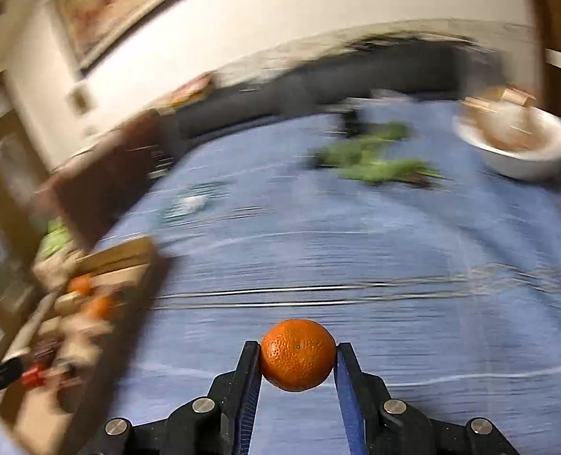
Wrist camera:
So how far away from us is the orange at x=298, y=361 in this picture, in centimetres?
Maybe 10.1cm.
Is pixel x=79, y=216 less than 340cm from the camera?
yes
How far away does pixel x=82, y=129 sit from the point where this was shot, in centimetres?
Maybe 228.8cm.
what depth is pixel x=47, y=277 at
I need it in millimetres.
1924mm, roughly.
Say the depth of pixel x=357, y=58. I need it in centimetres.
The camera is 115.6cm from pixel x=357, y=58.
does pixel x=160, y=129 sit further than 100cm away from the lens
yes
